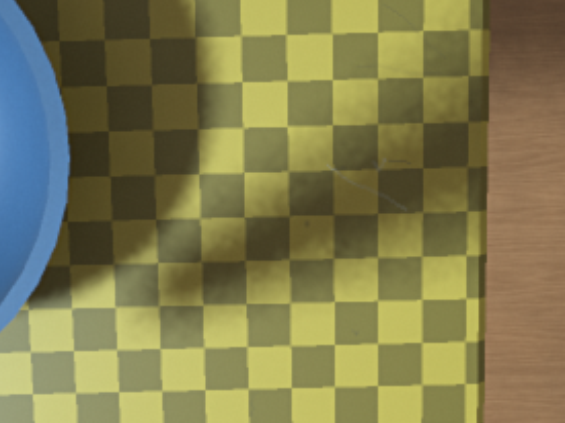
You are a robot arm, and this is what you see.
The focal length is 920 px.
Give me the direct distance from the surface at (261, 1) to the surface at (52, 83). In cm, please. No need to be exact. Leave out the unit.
5
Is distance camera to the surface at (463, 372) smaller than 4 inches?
no
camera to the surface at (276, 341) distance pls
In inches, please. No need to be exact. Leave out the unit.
7
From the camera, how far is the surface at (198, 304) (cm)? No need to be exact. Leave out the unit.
17
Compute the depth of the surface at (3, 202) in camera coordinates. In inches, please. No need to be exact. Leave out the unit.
6
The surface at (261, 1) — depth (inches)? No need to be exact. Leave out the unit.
7
